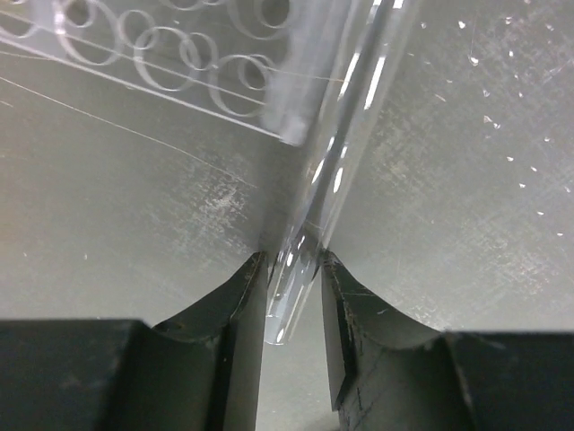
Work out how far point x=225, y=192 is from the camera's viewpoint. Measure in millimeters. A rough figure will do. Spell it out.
one hundred thirty-eight millimetres

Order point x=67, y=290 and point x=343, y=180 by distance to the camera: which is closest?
point x=343, y=180

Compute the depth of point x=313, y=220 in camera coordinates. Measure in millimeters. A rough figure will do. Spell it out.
one hundred forty-two millimetres

